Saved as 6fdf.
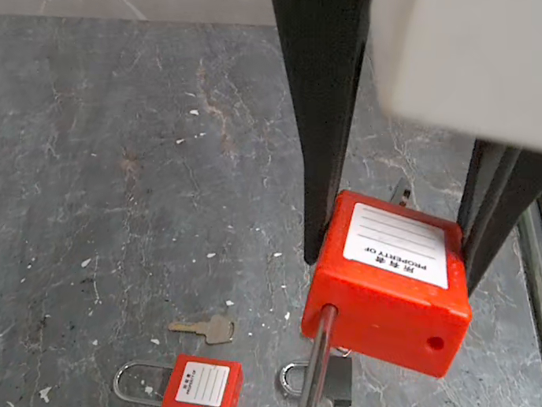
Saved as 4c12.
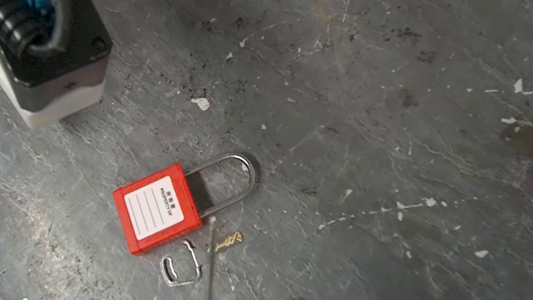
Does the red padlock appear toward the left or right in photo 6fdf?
Right.

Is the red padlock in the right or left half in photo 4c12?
Left.

